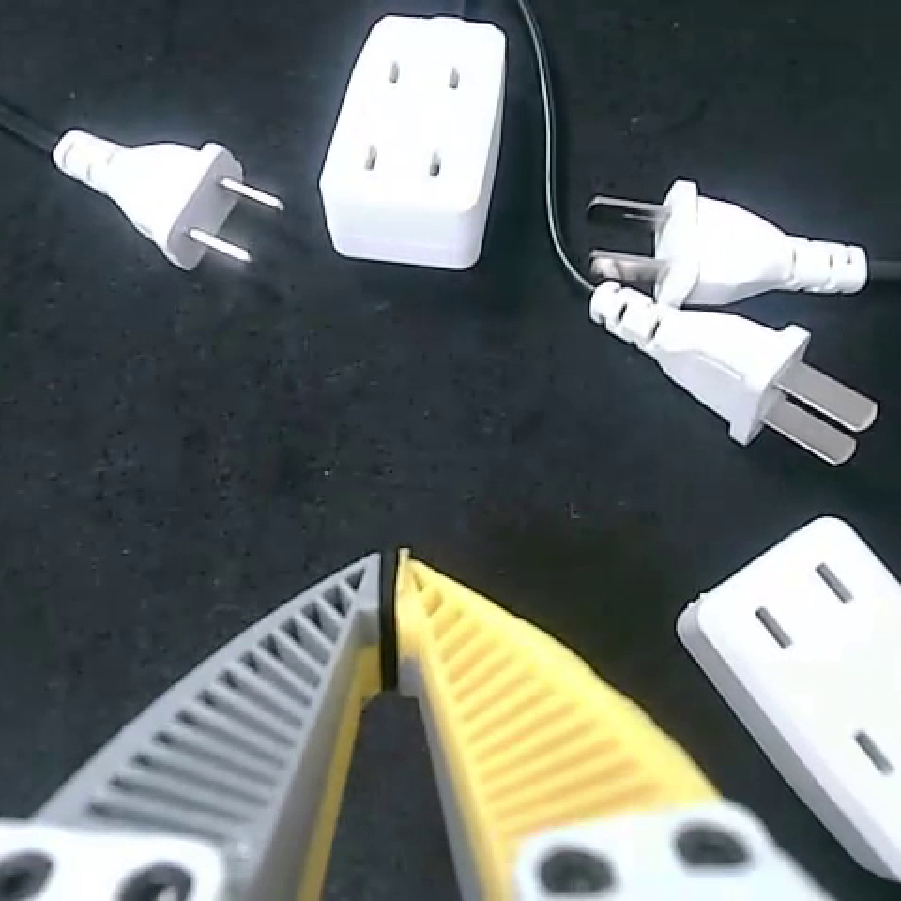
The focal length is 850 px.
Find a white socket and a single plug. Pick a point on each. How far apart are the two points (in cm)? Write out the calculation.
White socket: at (412, 141), depth ≈ 15.7 cm
Single plug: at (162, 188), depth ≈ 16.8 cm
Gap in the image plane ≈ 5.0 cm
Depth gap = 16.8 − 15.7 = 1.1 cm
Distance = √(gap in the image plane² + depth gap²) = √(5.0² + 1.1²) = 5.1 cm
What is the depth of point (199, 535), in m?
0.160
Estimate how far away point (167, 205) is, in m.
0.167
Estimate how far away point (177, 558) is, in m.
0.159
